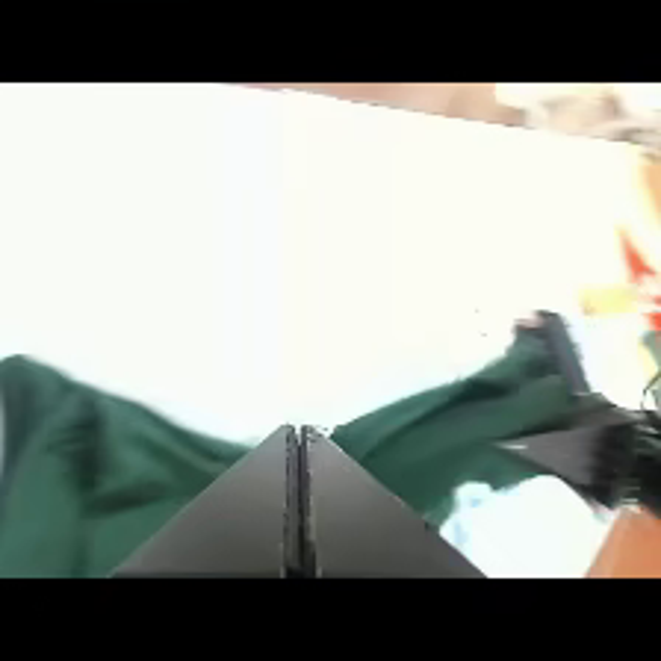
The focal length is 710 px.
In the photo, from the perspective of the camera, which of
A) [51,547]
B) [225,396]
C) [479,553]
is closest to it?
[51,547]

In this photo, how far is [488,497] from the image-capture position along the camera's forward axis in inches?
36.60

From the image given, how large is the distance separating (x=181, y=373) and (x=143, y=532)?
0.142m

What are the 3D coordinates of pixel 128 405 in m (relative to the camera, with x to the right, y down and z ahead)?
(-0.141, 0.050, 0.558)

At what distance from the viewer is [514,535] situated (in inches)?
37.60

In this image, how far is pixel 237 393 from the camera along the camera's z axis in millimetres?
659

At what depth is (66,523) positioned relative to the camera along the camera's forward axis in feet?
1.628

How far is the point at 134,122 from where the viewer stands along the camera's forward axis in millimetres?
653

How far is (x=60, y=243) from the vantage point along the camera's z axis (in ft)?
1.838

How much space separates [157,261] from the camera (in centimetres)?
63.3

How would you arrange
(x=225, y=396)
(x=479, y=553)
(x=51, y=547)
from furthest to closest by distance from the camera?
(x=479, y=553), (x=225, y=396), (x=51, y=547)

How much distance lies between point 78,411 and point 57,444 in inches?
1.15

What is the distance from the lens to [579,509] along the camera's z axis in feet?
3.757

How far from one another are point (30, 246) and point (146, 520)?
0.747 feet

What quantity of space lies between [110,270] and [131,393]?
10.6cm

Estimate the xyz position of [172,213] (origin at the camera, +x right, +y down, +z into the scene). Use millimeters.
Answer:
(-126, -119, 661)

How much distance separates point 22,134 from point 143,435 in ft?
0.834

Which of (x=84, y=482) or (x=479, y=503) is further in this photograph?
(x=479, y=503)

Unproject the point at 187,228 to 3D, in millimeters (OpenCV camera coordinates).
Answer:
(-114, -107, 672)

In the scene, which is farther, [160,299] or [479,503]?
[479,503]

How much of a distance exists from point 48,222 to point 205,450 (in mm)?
225

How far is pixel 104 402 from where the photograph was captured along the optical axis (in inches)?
21.33
